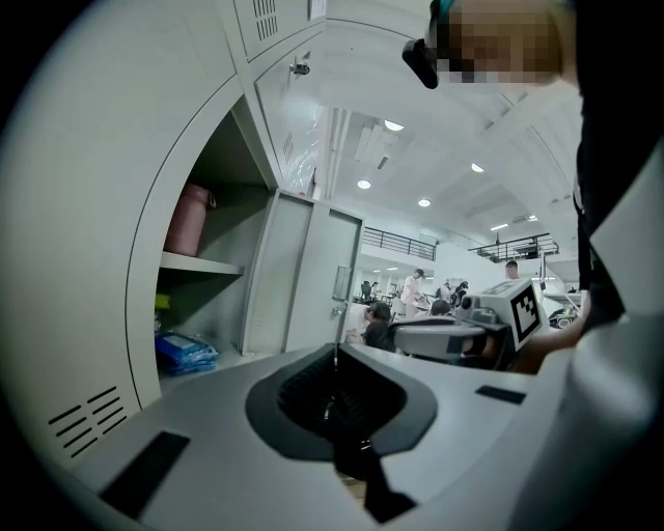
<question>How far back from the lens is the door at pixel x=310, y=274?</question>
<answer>0.39 meters</answer>
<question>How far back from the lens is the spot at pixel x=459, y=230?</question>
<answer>5.79 meters</answer>
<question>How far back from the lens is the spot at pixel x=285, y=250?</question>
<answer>0.38 meters</answer>
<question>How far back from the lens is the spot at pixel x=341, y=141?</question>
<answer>3.86 meters</answer>
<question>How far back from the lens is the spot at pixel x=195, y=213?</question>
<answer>0.24 meters</answer>
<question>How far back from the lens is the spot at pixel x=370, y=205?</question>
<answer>6.22 meters</answer>
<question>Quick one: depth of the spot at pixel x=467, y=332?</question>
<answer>0.12 meters</answer>
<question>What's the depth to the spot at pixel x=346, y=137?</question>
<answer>3.81 meters</answer>
